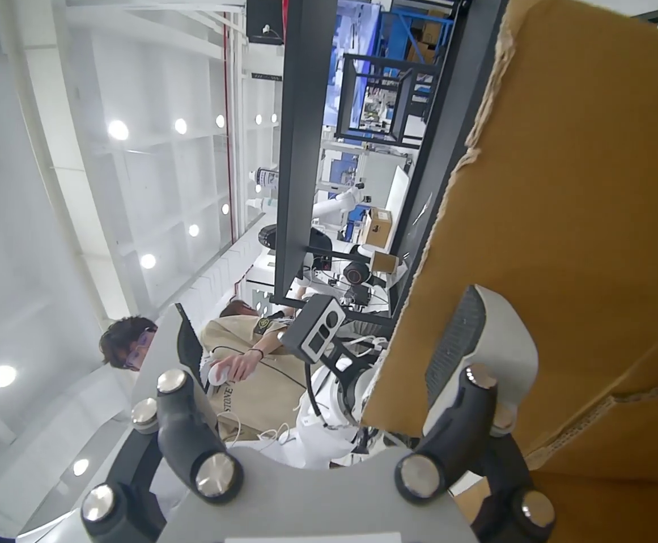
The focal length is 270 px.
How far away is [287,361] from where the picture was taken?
883mm

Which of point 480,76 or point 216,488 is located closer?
point 216,488

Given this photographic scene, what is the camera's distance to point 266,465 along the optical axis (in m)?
0.061

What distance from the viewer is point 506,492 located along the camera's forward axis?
6.6cm

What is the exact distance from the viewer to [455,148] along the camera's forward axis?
18.95 inches

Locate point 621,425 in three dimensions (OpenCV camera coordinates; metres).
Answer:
(0.164, 0.087, 0.137)

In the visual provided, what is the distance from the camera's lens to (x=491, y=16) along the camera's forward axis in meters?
0.403

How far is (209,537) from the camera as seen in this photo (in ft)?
0.160

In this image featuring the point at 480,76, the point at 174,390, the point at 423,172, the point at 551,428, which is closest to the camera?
the point at 174,390

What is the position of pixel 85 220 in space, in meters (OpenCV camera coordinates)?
(-2.954, -0.614, 3.229)

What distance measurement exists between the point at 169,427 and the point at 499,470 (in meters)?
0.087

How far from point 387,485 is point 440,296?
0.077 metres

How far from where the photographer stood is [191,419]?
7.0cm

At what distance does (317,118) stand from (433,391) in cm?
72.5

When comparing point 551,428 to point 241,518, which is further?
point 551,428

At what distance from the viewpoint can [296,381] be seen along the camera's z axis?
0.845m

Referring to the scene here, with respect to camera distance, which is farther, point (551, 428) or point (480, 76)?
point (480, 76)

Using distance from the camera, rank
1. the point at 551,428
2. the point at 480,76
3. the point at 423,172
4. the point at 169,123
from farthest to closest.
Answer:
the point at 169,123 → the point at 423,172 → the point at 480,76 → the point at 551,428

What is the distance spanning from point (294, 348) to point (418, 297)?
161 millimetres

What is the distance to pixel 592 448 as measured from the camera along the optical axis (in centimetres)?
15.3

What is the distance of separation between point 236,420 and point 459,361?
0.881 m

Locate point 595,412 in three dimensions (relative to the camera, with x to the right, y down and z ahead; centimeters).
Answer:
(14.7, 7.8, 13.9)

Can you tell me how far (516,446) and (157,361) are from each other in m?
0.112
